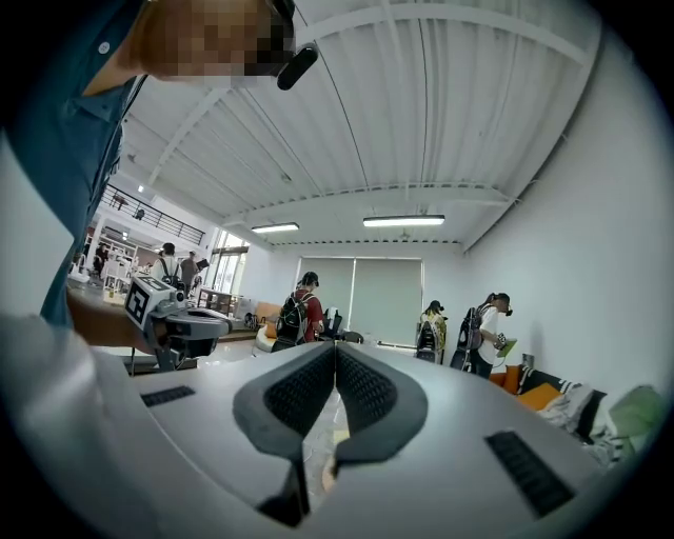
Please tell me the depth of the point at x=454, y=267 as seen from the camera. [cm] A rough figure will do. 325 centimetres
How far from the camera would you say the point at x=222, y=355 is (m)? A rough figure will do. 2.26 metres
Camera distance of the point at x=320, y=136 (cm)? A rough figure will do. 140 centimetres
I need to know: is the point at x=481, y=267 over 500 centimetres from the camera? no
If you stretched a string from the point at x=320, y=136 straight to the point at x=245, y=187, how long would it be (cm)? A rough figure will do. 163 centimetres
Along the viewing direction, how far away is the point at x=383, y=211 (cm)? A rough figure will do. 260 centimetres
